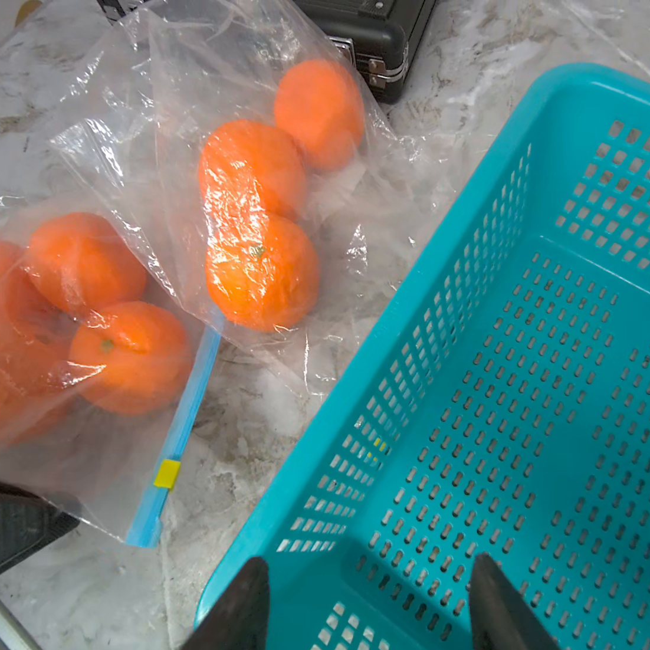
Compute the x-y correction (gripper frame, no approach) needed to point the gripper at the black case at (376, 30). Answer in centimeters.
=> 0.2 cm right / 15.9 cm up
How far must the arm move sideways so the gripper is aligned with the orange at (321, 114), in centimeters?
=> 3.8 cm left
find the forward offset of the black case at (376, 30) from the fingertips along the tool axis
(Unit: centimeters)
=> 32.1 cm
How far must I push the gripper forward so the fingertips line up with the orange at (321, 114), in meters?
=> 0.265 m
